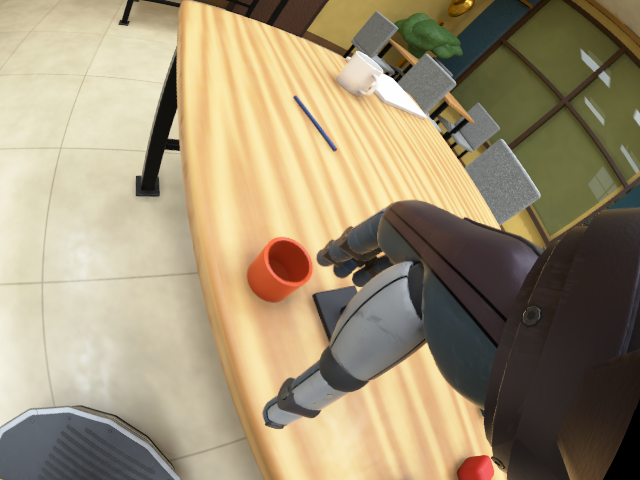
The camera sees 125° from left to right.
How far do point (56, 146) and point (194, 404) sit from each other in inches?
45.47

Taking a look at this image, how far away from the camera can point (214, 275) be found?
0.250 m

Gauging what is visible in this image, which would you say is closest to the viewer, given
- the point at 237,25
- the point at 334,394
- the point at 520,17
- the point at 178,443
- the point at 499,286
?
the point at 499,286

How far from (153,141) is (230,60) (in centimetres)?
53.2

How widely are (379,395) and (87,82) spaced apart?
1.823 meters

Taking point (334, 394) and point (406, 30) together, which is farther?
point (406, 30)

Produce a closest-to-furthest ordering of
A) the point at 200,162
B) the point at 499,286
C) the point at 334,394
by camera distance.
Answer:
1. the point at 499,286
2. the point at 334,394
3. the point at 200,162

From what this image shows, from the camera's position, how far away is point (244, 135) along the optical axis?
1.211ft

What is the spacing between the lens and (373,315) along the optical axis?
0.077 m

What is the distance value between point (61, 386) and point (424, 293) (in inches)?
38.70

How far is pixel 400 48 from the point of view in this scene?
269.0cm

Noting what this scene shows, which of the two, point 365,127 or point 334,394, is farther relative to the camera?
point 365,127

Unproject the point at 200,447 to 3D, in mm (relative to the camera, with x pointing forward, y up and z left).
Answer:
(686, -630, 363)

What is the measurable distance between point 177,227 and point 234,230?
885 millimetres

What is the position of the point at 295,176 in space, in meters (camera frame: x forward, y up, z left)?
(0.384, 0.085, 0.033)

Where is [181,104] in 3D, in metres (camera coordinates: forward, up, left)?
(0.350, 0.190, 0.194)

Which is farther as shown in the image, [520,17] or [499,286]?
[520,17]

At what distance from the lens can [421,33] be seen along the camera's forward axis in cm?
297.9

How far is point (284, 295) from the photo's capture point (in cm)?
25.7

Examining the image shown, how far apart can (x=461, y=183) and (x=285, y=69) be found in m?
0.634

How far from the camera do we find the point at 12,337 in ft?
1.604

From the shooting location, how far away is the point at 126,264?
84.9 cm

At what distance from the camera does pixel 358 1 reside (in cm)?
294.5
